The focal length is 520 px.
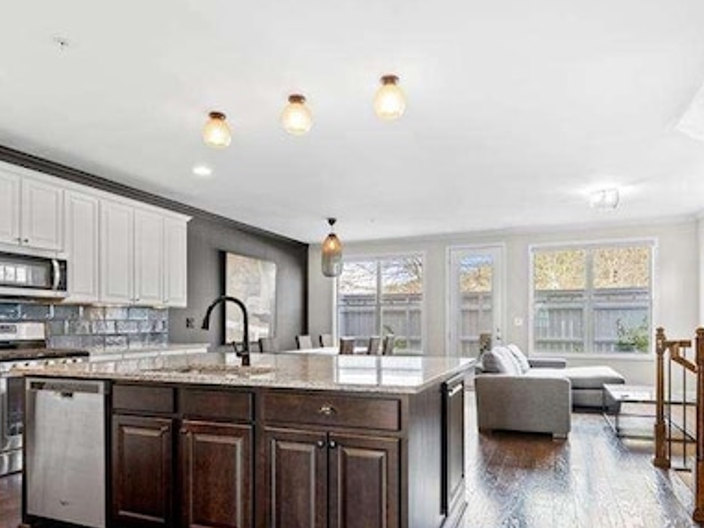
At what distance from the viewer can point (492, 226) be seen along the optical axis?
25.5ft

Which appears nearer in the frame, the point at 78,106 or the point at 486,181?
the point at 78,106

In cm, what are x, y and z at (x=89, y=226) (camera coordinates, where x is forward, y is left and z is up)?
(493, 243, 33)

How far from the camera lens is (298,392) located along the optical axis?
2.20m

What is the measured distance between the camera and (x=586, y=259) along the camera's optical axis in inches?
305

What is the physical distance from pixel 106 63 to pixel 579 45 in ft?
8.26

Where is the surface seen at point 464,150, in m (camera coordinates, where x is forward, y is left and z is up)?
(4.36, -0.94, 0.93)

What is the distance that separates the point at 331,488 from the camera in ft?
6.92

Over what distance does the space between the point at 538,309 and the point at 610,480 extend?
4.68 metres

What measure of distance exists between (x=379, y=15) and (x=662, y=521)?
3.04m

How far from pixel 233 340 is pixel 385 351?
2087 mm

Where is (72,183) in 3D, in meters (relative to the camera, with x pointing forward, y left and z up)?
(4.78, 2.49, 0.70)

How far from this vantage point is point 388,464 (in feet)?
6.62

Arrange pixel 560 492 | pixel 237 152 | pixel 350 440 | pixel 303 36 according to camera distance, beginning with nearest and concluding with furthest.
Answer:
pixel 350 440 → pixel 303 36 → pixel 560 492 → pixel 237 152

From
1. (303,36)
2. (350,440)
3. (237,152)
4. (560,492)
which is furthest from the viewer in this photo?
(237,152)

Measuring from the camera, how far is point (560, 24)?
2536 millimetres

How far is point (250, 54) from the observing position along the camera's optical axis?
285 centimetres

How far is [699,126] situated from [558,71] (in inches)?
56.4

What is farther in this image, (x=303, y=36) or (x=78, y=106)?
(x=78, y=106)

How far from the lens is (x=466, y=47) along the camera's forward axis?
8.98ft

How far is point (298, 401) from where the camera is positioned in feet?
7.21

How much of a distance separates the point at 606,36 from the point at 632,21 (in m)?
0.14

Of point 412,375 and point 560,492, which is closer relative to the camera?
point 412,375
